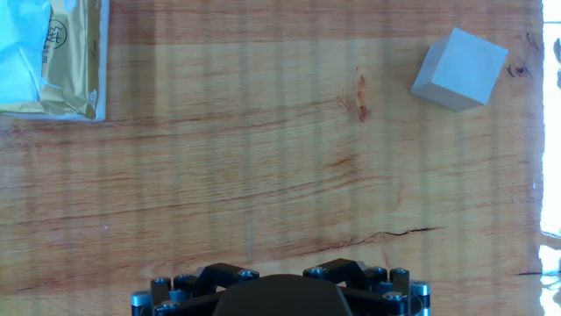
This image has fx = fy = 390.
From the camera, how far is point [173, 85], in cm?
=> approx. 43.7 cm
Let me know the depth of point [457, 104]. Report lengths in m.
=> approx. 0.414 m
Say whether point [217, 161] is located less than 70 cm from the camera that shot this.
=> yes
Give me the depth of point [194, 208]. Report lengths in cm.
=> approx. 44.0 cm
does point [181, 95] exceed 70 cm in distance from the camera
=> no
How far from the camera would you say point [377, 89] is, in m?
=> approx. 0.441 m
